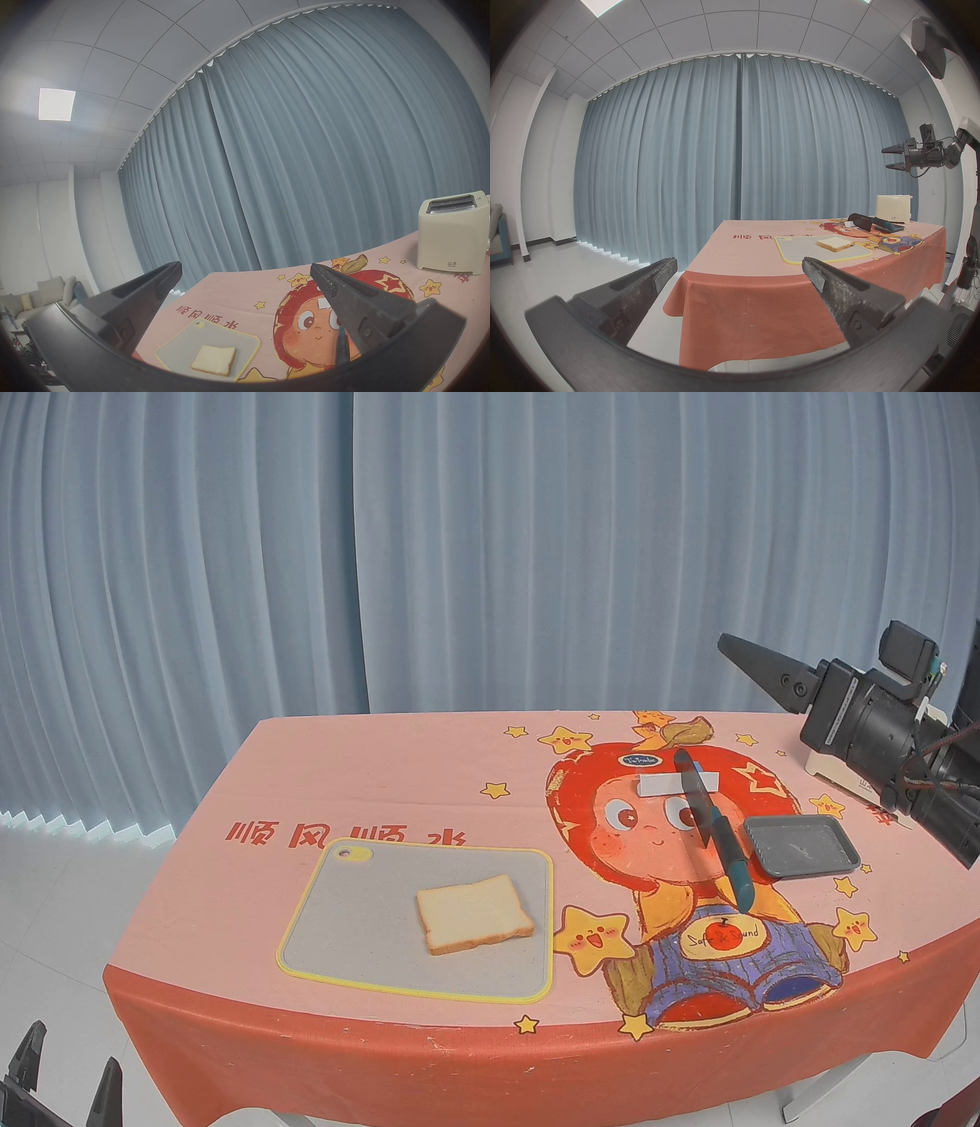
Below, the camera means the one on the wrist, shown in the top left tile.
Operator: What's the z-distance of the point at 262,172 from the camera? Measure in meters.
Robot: Roughly 1.087 meters.
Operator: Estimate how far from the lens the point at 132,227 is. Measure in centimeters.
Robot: Close to 242.4 centimeters.
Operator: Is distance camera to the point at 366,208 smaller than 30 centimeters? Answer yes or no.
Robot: No
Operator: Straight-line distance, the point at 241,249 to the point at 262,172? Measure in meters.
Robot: Estimated: 0.703 meters.
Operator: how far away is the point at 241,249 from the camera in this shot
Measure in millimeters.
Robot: It's 1205 millimeters away.
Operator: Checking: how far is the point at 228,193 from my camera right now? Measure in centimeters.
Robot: The camera is 119.9 centimeters from the point at 228,193.
